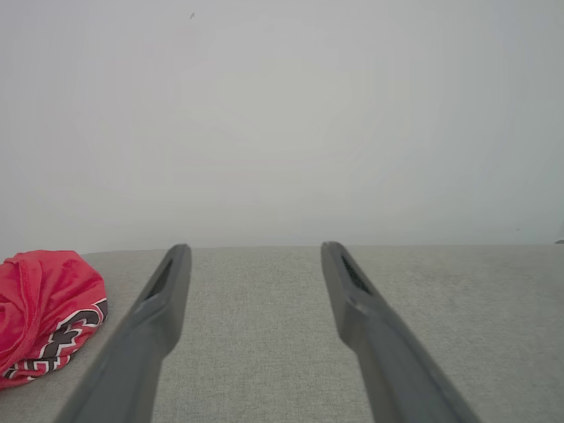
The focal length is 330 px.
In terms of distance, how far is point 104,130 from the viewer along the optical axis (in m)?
0.528

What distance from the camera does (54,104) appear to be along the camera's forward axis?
0.501 metres

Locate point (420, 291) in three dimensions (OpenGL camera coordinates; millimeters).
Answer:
(156, -91, -383)

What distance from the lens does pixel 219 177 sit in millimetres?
587

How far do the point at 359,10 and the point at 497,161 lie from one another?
0.397 m

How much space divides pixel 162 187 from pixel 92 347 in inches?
12.98

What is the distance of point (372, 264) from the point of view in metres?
0.436

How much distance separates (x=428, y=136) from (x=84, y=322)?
0.609 metres

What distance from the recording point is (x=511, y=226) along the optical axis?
28.37 inches

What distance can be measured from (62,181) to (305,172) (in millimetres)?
438

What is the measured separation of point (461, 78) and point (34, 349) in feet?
2.334

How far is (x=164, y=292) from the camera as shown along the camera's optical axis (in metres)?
0.084

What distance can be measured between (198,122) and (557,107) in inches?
26.54

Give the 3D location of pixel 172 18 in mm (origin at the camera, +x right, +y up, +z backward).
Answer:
(-168, 297, -481)

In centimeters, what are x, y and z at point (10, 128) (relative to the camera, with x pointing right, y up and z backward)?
(-45.7, 13.9, -50.5)

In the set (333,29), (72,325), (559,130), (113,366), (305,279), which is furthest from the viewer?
(559,130)

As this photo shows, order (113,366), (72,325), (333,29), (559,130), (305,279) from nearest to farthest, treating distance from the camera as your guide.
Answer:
(113,366), (72,325), (305,279), (333,29), (559,130)

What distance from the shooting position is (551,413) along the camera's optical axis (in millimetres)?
254

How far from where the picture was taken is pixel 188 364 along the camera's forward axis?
0.288 meters

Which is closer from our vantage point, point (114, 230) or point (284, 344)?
point (284, 344)

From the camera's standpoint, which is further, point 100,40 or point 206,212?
point 206,212

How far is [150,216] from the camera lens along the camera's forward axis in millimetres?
597

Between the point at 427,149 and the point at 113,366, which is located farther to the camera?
the point at 427,149
